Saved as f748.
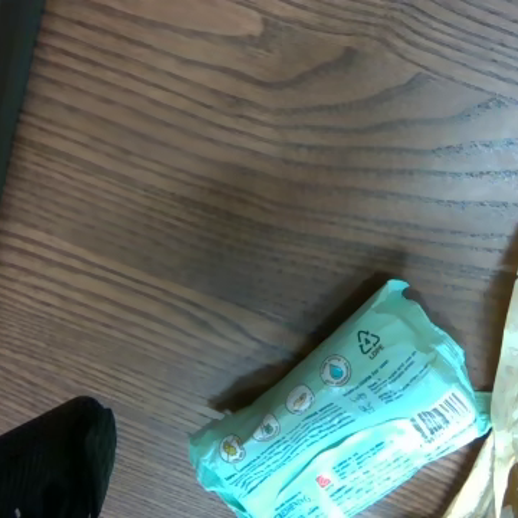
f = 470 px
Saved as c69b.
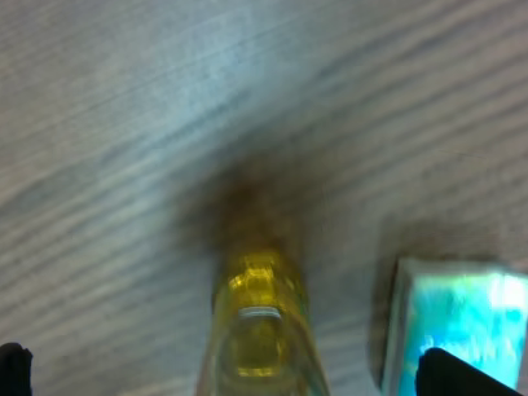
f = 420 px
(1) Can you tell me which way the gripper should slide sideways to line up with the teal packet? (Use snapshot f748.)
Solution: right
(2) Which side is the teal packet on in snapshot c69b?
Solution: right
